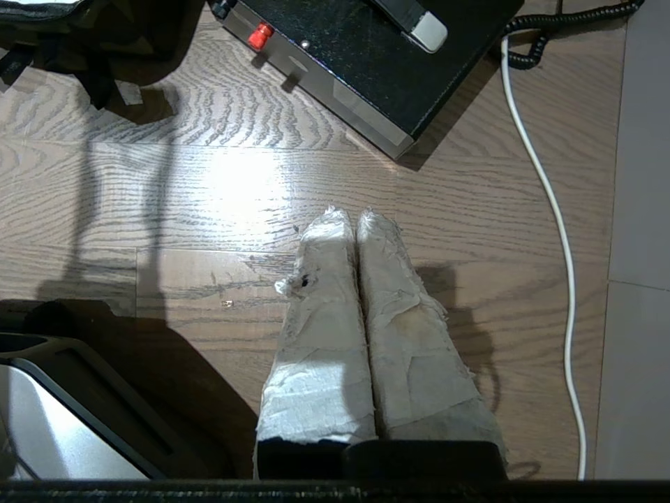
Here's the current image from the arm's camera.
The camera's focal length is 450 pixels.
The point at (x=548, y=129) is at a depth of 0.578 metres.
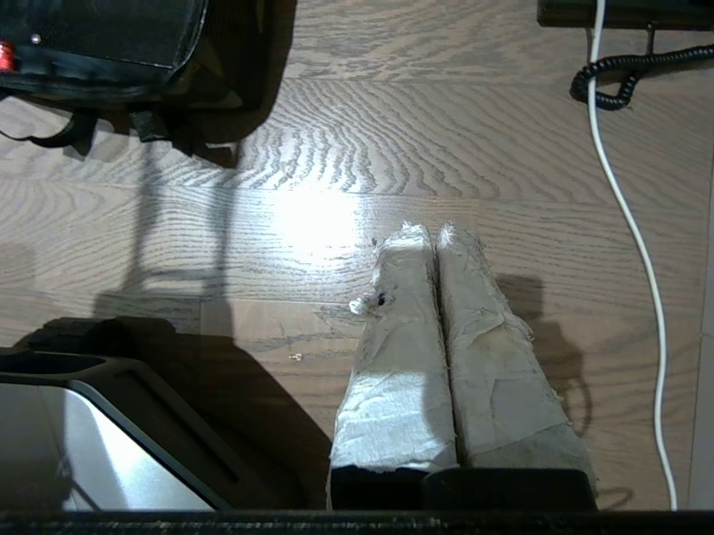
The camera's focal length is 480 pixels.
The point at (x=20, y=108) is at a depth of 0.602 metres.
